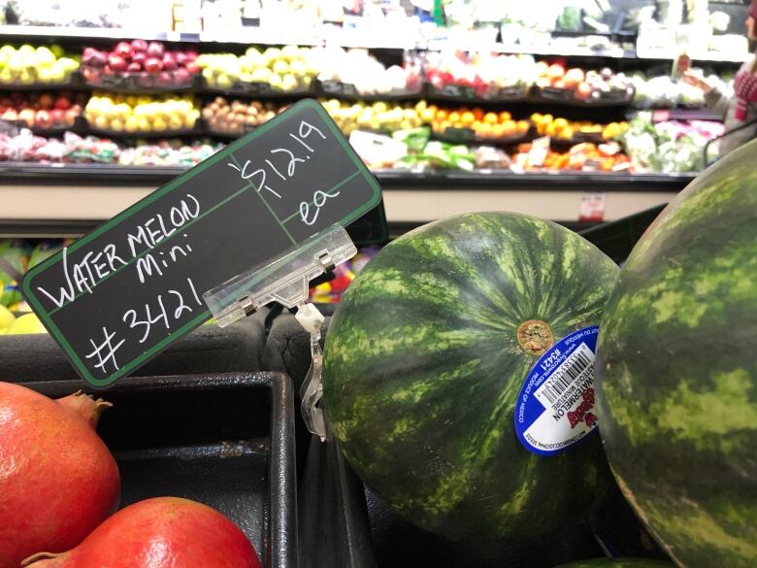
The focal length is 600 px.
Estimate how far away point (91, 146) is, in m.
2.89
